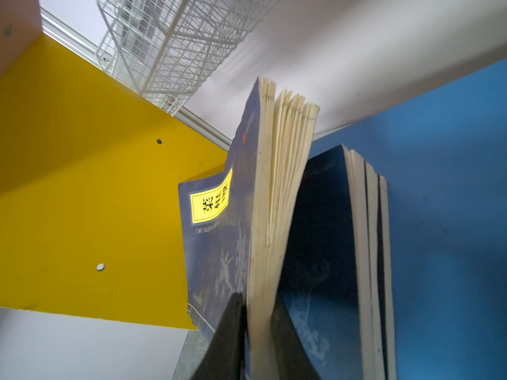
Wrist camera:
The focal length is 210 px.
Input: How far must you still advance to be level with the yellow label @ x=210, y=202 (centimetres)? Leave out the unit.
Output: 9.5
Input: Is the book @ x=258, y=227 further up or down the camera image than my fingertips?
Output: Up.
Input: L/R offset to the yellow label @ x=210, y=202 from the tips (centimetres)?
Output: 3.6 to the left
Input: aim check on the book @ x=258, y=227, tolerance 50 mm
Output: Yes.
